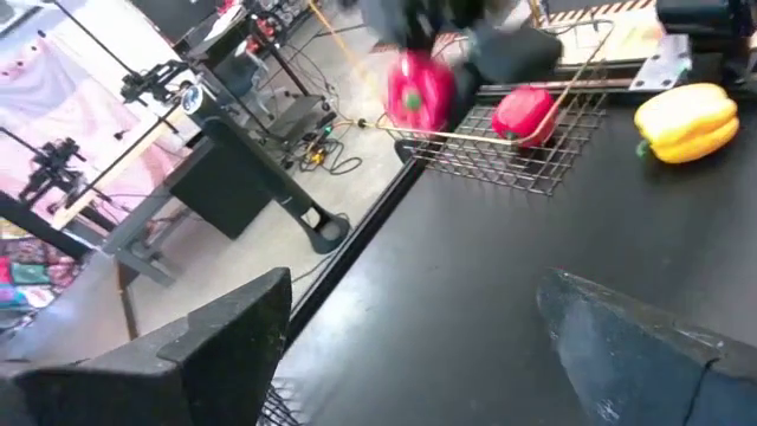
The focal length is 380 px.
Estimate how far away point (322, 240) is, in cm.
208.0
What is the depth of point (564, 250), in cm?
43.9
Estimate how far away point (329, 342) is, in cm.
53.6
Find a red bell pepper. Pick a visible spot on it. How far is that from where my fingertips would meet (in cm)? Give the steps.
Where the fingertips would meet: pixel (417, 284), depth ~ 11.0 cm
Red bell pepper: pixel (522, 111), depth ~ 52.8 cm
Forward = object depth - fingertip depth = 52.8 - 11.0 = 41.8 cm
Right of the fingertips ~ 18.4 cm
Down from the fingertips ~ -16.6 cm
Distance = sqrt(forward**2 + right**2 + down**2) = sqrt(41.8**2 + 18.4**2 + (-16.6)**2) = 48.6 cm
